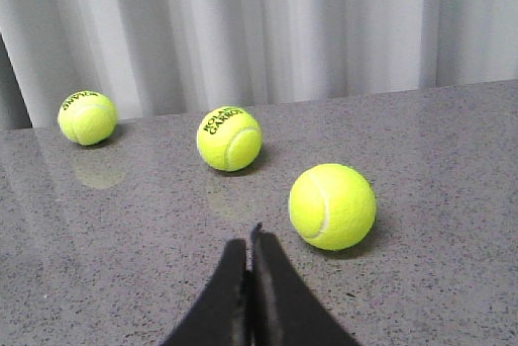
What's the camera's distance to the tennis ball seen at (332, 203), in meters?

about 0.362 m

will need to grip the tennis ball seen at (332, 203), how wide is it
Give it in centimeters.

about 6.5 cm

